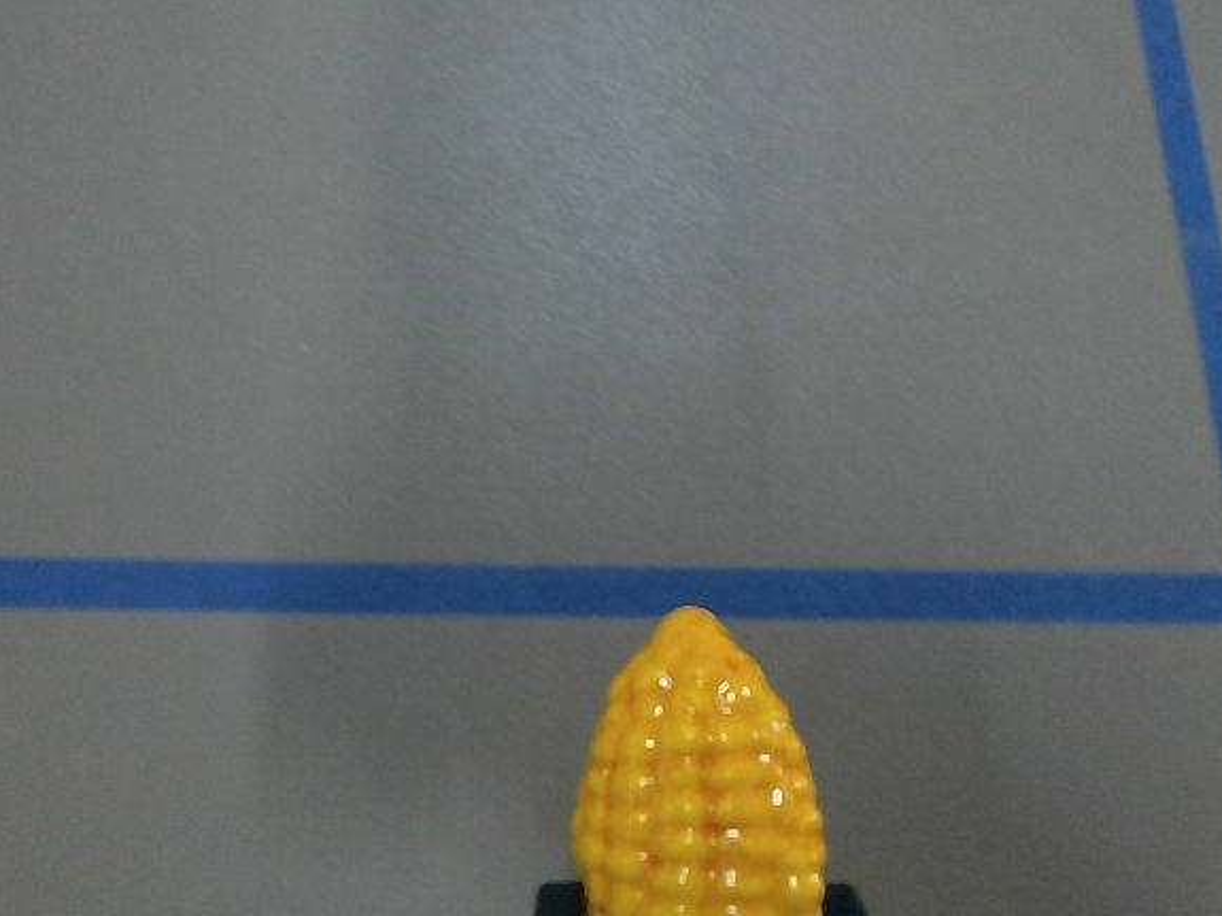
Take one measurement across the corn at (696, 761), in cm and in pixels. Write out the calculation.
Physical size ≈ 3.2 cm
Edges: (589, 761), (806, 761)
Apparent size = 806 − 589 = 217 px
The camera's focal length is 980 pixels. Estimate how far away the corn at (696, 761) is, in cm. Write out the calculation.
Distance from the camera = focal length × physical size / apparent size = 980 × 3.2 / 217 = 14.5 cm
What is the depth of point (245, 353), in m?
0.207
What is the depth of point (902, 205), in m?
0.221
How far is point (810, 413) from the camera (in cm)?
20.7
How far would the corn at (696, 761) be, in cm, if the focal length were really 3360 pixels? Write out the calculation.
Distance from the camera = focal length × physical size / apparent size = 3360 × 3.2 / 217 = 49.5 cm
